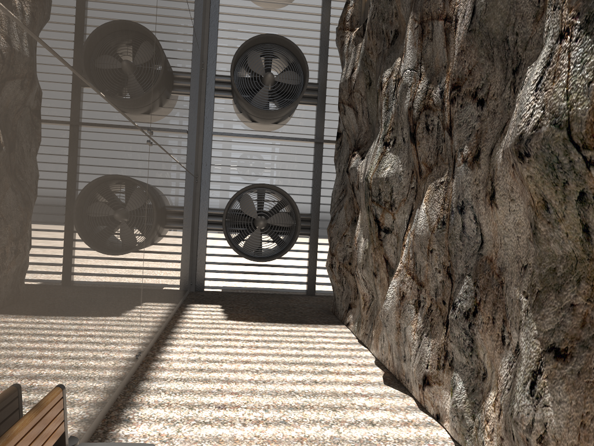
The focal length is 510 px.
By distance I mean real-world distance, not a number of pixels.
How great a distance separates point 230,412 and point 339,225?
5.03 metres

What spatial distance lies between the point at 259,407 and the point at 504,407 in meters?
2.20

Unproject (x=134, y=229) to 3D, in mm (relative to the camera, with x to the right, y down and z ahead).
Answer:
(-1573, 65, 4992)

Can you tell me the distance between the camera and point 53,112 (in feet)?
8.93

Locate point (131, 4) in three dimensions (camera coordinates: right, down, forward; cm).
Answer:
(-140, -185, 437)

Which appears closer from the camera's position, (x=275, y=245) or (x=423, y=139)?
(x=423, y=139)

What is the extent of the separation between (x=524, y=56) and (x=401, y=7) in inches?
130

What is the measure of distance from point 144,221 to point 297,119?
717 centimetres

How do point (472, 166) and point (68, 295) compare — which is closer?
point (68, 295)

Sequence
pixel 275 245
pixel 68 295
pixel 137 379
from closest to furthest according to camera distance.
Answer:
pixel 68 295 → pixel 137 379 → pixel 275 245

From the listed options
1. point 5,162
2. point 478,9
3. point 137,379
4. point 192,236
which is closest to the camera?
point 5,162

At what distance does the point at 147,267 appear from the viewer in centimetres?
581

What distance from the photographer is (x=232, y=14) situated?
11714 millimetres

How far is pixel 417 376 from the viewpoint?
493 centimetres

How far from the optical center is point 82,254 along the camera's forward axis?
3362mm

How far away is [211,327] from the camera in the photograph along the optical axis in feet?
26.2

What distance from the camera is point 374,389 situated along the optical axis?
212 inches

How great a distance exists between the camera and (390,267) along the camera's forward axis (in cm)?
635

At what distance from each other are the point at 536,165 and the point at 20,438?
2933 mm

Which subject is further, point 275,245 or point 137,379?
point 275,245

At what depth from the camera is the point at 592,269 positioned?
2.83 metres

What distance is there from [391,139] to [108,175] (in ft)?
12.0

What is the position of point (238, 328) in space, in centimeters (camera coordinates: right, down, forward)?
(-92, 164, 800)
